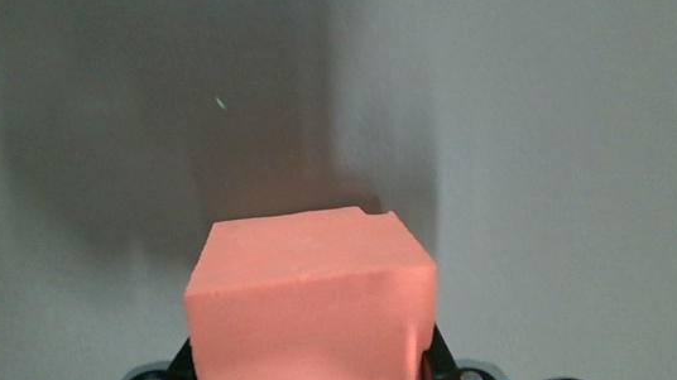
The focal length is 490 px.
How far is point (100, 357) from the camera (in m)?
0.170
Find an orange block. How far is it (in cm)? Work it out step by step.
Location: (311, 306)
Edges: (190, 330), (432, 330)
Span in pixels = 432 − 190 = 242 px
Real span ≈ 6.1 cm
Depth = focal length × real span / span in pixels = 490 × 6.1 / 242 = 12.4 cm
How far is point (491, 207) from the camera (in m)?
0.188
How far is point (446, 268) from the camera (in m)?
0.188
